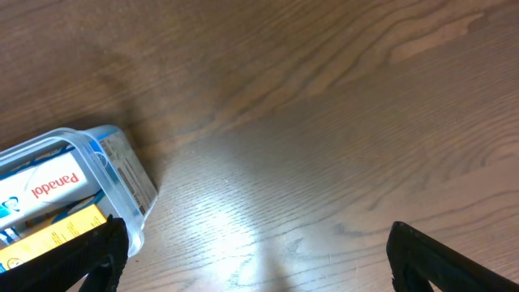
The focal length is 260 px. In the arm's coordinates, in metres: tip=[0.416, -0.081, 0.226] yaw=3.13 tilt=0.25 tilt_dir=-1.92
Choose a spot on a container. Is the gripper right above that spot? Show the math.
Container: at (105, 156)
Spot straight below the gripper: (242, 135)
Error right in the image: about -0.134 m
Error up in the image: about -0.009 m
Image right, in the arm's axes = (cos(yaw), sin(yaw)) = (cos(3.13), sin(3.13)) = (-1.000, 0.012)
Image up, in the arm's axes = (-sin(yaw), cos(yaw)) = (-0.012, -1.000)
Move = error right * image right + error up * image up = -0.134 * (-1.000, 0.012) + (-0.009) * (-0.012, -1.000) = (0.134, 0.007) m
Goal = tip + move = (0.416, -0.081) + (0.134, 0.007) = (0.550, -0.074) m
Distance to move = sqrt(0.134^2 + 0.007^2) = 0.134 m
Lined up (within 0.02 m)? 0.134 >= 0.02, so no
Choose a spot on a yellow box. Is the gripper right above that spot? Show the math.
Yellow box: at (87, 218)
Spot straight below the gripper: (242, 135)
Error right in the image: about -0.150 m
Error up in the image: about -0.065 m
Image right, in the arm's axes = (cos(yaw), sin(yaw)) = (cos(3.13), sin(3.13)) = (-1.000, 0.012)
Image up, in the arm's axes = (-sin(yaw), cos(yaw)) = (-0.012, -1.000)
Move = error right * image right + error up * image up = -0.150 * (-1.000, 0.012) + (-0.065) * (-0.012, -1.000) = (0.151, 0.063) m
Goal = tip + move = (0.416, -0.081) + (0.151, 0.063) = (0.567, -0.018) m
Distance to move = sqrt(0.151^2 + 0.063^2) = 0.164 m
Lined up (within 0.02 m)? 0.164 >= 0.02, so no
